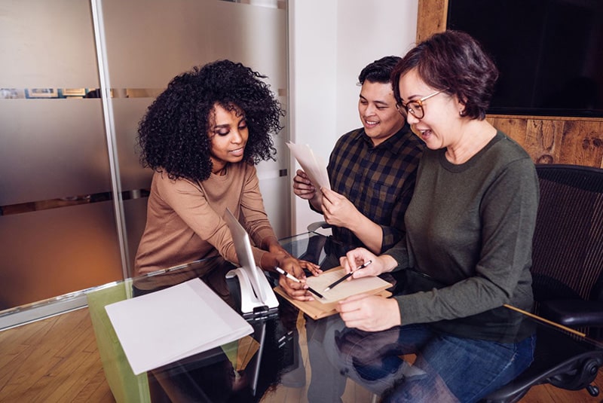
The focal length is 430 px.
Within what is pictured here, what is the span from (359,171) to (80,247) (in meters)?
1.65

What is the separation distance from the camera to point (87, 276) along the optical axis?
97.1 inches

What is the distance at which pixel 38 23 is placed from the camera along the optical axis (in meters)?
2.09

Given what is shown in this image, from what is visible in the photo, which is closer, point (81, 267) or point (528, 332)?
point (528, 332)

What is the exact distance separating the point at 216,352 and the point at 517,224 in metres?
0.75

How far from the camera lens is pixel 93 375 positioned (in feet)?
6.20

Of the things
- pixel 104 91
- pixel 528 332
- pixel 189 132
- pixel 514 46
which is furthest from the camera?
pixel 104 91

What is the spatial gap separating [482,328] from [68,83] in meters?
2.23

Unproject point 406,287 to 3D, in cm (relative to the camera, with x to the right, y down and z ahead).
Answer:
(31, 25, 126)

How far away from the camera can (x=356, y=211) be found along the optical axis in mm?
1526

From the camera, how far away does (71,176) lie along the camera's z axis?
91.6 inches

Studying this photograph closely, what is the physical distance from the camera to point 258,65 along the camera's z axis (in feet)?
9.29

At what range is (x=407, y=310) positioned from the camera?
3.32 feet

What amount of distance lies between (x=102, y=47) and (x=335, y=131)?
1594mm

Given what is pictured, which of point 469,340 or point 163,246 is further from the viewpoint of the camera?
point 163,246

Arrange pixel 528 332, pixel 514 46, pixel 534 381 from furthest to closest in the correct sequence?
pixel 514 46 > pixel 528 332 > pixel 534 381

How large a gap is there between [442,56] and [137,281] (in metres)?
1.12

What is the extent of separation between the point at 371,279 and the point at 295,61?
2016mm

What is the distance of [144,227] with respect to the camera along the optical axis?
102 inches

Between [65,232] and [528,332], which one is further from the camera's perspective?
[65,232]

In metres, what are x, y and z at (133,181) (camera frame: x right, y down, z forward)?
(-0.99, -0.12, 2.52)

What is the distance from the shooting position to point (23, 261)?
228cm

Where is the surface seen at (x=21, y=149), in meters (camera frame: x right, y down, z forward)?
(-1.42, -0.26, 2.17)
